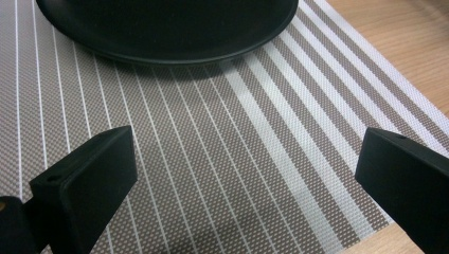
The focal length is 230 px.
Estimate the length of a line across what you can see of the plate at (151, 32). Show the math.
Physical span ~ 14.9 cm
Opposite edges: (61, 32), (280, 32)
Span in pixels = 280 - 61 = 219 px
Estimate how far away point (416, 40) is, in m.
0.231
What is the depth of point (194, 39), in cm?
18.1
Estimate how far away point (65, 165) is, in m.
0.061
